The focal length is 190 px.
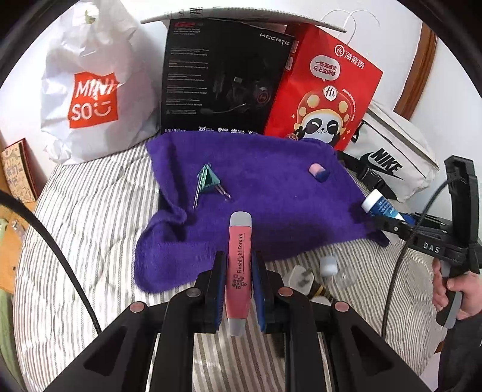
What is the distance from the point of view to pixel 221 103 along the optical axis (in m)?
0.292

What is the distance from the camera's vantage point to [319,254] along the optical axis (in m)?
0.226

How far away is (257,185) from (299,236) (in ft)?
0.322

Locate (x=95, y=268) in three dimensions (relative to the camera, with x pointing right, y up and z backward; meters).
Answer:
(-0.158, -0.065, -0.153)

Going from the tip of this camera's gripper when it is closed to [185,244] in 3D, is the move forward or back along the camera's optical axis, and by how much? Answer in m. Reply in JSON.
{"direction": "forward", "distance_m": 0.028}

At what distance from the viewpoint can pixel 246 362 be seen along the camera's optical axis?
131mm

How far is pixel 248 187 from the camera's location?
26.9 cm

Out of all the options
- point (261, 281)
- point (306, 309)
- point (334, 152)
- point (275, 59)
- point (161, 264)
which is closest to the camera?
point (306, 309)

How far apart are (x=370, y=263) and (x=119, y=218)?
1.222ft

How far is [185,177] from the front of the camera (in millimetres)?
255

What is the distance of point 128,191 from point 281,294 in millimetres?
238

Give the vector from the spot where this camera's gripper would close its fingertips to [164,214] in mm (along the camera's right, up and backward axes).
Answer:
(-73, 30, -43)

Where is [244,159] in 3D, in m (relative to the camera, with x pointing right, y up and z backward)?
(0.012, 0.085, -0.310)

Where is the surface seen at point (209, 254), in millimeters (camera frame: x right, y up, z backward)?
(-26, -41, -165)

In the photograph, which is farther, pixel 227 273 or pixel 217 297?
pixel 227 273

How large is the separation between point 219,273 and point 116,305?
0.136 meters

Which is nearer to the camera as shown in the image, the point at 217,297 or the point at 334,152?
the point at 217,297

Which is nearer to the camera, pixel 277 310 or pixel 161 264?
pixel 277 310

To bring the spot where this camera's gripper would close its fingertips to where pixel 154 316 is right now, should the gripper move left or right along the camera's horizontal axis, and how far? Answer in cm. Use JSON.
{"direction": "left", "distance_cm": 3.6}

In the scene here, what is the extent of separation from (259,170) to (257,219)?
100 millimetres

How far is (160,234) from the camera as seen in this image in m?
0.159

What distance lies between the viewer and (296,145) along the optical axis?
338 millimetres

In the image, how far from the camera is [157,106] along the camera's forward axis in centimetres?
27.9

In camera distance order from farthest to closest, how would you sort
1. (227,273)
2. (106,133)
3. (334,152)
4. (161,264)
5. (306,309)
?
(334,152)
(106,133)
(161,264)
(227,273)
(306,309)

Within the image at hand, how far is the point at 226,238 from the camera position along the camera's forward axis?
0.210 metres

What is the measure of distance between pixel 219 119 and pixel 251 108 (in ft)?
0.209

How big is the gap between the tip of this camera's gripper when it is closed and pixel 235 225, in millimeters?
24
